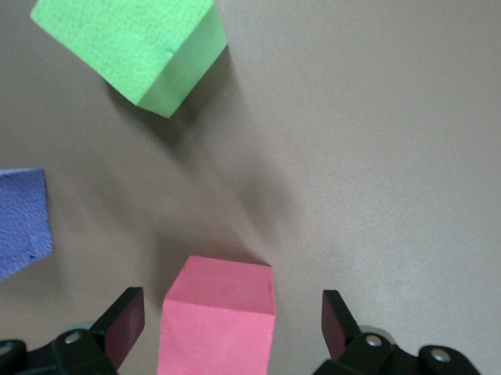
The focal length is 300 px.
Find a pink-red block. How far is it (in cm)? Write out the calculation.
Position in the image: (220, 316)
Endpoints: (162, 314), (274, 323)
Apparent span = √((274 − 162)² + (323 − 314)²) = 112 px
True span ≈ 5.5 cm
Distance from the camera = focal length × true span / apparent span = 300 × 5.5 / 112 = 14.7 cm
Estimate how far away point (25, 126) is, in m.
0.202
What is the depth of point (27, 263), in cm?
19.2
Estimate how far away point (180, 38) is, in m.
0.134
